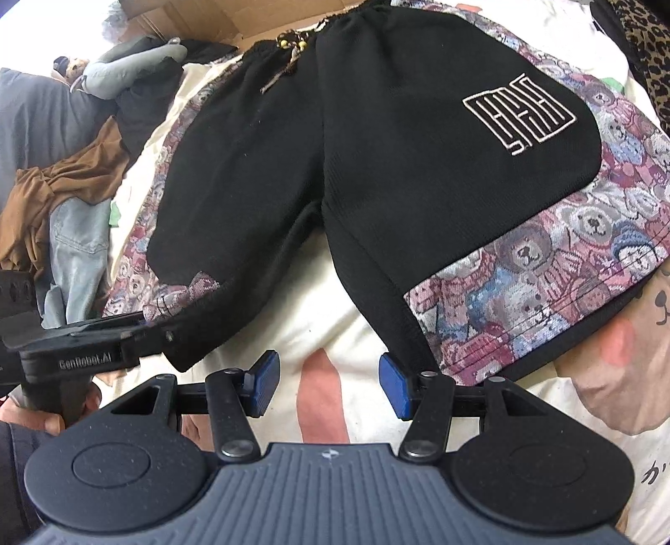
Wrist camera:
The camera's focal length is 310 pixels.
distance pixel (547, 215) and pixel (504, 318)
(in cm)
The distance is about 8.0 cm.

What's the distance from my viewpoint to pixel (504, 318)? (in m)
0.174 m, roughly.

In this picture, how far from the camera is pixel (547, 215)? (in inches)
6.9 in from the camera.

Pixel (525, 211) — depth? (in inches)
Estimated at 7.2 in.

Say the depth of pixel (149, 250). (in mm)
Roughly 368 mm from the viewpoint.

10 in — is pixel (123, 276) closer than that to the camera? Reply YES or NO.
NO

